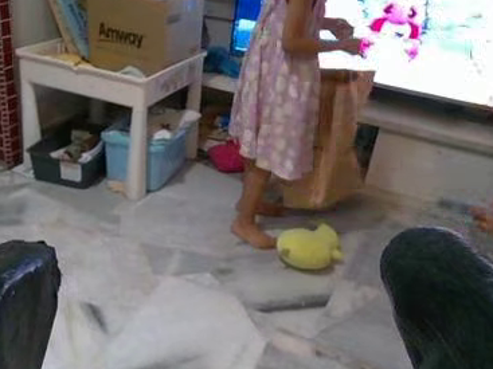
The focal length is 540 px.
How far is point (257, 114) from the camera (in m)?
1.485
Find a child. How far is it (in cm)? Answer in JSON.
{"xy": [276, 105], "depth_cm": 143.3}
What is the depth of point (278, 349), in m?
1.252
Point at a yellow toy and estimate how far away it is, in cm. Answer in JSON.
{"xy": [302, 248], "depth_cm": 150.7}
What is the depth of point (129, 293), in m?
1.381
